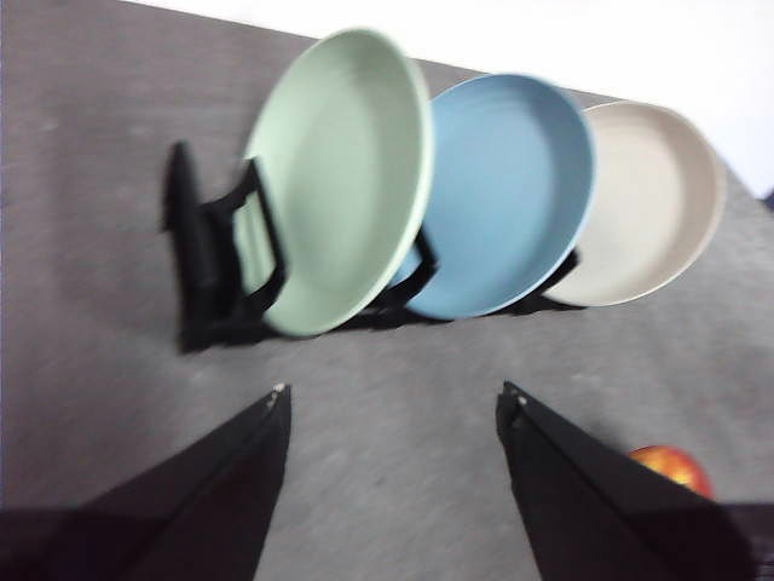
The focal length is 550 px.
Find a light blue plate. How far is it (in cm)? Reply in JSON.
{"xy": [514, 156], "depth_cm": 44.0}
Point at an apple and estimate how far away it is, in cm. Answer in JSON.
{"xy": [668, 460], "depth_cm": 42.3}
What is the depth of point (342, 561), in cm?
33.0
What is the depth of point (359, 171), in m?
0.373
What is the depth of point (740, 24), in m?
0.852
